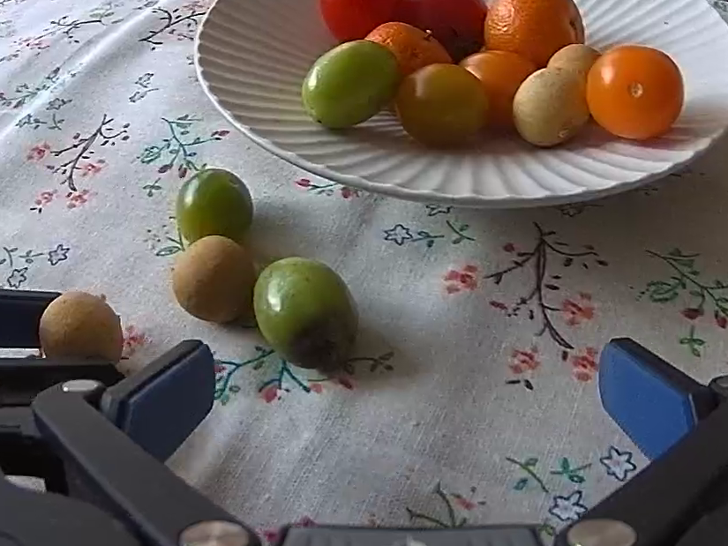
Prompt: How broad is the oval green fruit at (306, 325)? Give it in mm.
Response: Best guess: 27 mm.

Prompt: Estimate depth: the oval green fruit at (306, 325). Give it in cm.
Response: It's 16.5 cm away.

